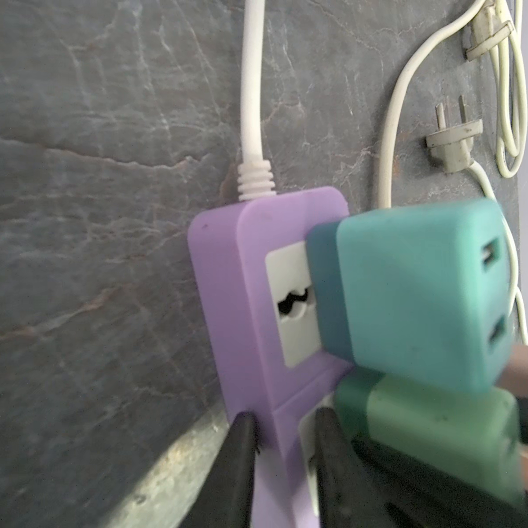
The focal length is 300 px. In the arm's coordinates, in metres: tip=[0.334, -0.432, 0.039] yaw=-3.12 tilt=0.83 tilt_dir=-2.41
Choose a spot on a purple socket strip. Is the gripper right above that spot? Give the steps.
Purple socket strip: at (243, 283)
Where the gripper would land: (275, 431)
Gap right in the picture: about -0.017 m
Gap up in the picture: about 0.044 m
Picture right, in the arm's axes = (cos(yaw), sin(yaw)) = (cos(-3.12), sin(-3.12)) = (-1.000, -0.022)
Picture up, in the arm's axes = (-sin(yaw), cos(yaw)) = (0.022, -1.000)
Move = gap right * picture right + gap up * picture up = -0.017 * (-1.000, -0.022) + 0.044 * (0.022, -1.000) = (0.018, -0.044) m
New position = tip + move = (0.334, -0.432) + (0.018, -0.044) = (0.352, -0.476) m
Length of the move = sqrt(0.018^2 + (-0.044)^2) = 0.048 m
Lined up (within 0.02 m)? 0.048 >= 0.02, so no
